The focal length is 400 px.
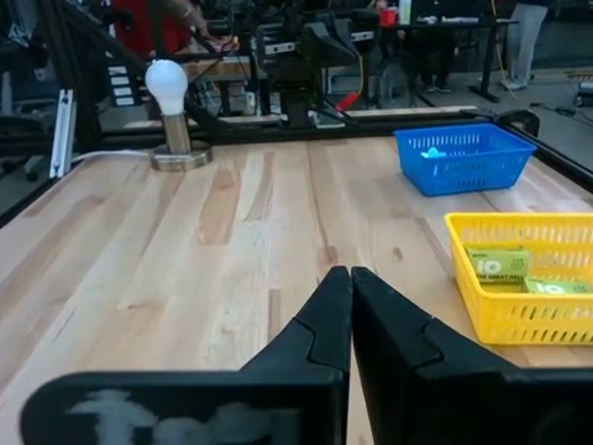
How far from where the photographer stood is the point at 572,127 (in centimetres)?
295.9

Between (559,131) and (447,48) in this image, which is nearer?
(559,131)

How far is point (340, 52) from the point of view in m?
0.52

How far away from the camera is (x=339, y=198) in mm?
508

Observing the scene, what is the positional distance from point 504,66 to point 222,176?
4.22 m

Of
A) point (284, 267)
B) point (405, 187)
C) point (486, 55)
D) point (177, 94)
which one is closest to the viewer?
point (284, 267)

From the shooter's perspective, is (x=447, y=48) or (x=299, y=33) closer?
(x=299, y=33)

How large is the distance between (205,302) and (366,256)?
6.22 inches

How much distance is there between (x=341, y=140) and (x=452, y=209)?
29.0 centimetres

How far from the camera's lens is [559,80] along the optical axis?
4137 millimetres

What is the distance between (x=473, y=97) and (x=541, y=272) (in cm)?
393.3

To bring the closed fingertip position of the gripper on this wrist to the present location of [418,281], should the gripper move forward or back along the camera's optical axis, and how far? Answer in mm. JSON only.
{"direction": "forward", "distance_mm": 247}

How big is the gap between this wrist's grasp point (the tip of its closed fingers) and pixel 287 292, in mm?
252

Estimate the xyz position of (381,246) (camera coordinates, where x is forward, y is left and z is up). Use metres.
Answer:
(0.409, -0.088, -0.025)

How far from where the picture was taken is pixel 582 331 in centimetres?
26.6

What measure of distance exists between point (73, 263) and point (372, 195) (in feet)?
1.13

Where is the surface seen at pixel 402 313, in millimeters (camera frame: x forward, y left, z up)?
(75, -20, -17)

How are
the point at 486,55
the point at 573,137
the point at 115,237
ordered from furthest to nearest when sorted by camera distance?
1. the point at 486,55
2. the point at 573,137
3. the point at 115,237

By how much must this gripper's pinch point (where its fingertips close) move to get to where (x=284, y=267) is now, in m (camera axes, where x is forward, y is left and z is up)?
(0.279, 0.027, -0.025)

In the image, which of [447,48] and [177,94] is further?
[447,48]

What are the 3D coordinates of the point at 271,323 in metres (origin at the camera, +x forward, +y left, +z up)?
(0.323, 0.020, -0.081)

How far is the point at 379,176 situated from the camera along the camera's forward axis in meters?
0.56

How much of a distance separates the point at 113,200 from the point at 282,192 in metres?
0.22

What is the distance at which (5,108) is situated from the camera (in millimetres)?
2906

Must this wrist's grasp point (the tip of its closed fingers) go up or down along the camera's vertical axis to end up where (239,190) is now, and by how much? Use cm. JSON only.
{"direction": "up", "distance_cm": 6.1}

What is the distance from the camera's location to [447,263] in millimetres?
374

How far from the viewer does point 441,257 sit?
1.263 feet
